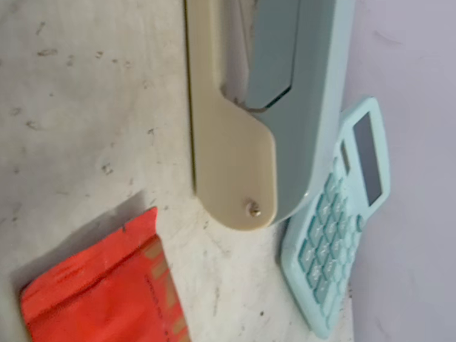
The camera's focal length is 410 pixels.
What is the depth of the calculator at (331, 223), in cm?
30.0
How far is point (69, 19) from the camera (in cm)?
11.6
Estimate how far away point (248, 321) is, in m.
0.221
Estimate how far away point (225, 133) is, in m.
0.163
